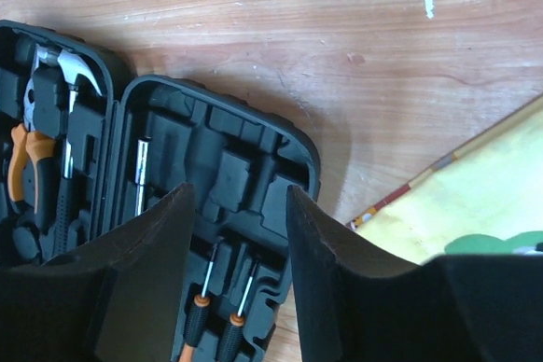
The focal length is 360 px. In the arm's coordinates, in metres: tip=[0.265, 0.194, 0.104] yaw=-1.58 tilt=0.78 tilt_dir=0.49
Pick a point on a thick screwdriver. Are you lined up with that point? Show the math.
Thick screwdriver: pixel (231, 340)
Spot straight below the gripper: (300, 155)
Gap right in the picture ≈ -0.044 m
Gap up in the picture ≈ -0.135 m
Picture right, in the arm's axes = (cos(yaw), sin(yaw)) = (cos(-1.58), sin(-1.58)) = (-0.009, -1.000)
Picture up, in the arm's axes = (-sin(yaw), cos(yaw)) = (1.000, -0.009)
Move = gap right × picture right + gap up × picture up = -0.044 × (-0.009, -1.000) + (-0.135) × (1.000, -0.009) = (-0.135, 0.045) m
Goal = tip + move = (0.265, 0.194) + (-0.135, 0.045) = (0.130, 0.239) m
Length of the move = √((-0.135)² + 0.045²) = 0.142 m
Lined up (within 0.02 m)? 0.142 ≥ 0.02, so no
